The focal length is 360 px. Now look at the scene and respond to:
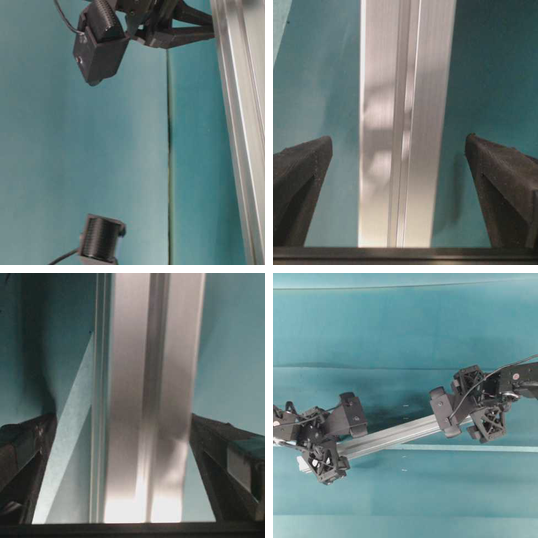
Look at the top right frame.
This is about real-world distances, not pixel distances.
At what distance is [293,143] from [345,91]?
38 mm

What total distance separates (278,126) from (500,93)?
0.114 metres

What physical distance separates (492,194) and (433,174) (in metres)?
0.023

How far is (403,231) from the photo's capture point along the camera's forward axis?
15.2cm

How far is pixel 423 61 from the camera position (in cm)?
13.9

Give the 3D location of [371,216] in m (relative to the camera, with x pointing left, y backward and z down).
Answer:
(0.013, -0.139, 0.033)

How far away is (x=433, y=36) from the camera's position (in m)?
0.136

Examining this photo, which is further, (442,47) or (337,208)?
(337,208)

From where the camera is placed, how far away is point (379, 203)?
0.138 metres

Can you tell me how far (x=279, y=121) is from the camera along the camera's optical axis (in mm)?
177

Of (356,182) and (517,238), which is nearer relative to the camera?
(517,238)

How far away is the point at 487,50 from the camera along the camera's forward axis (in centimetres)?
17.7

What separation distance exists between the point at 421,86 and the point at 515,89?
2.58 inches

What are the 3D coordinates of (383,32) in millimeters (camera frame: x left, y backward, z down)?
(8, -124, -34)

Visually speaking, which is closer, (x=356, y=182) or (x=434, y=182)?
(x=434, y=182)

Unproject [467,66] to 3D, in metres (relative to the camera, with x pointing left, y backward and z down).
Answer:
(-0.030, -0.178, -0.032)

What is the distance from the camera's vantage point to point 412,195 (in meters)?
0.136

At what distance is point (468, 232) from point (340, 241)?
0.075m

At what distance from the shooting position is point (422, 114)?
0.444ft

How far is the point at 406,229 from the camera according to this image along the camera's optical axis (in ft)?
0.496

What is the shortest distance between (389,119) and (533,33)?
9.2 centimetres
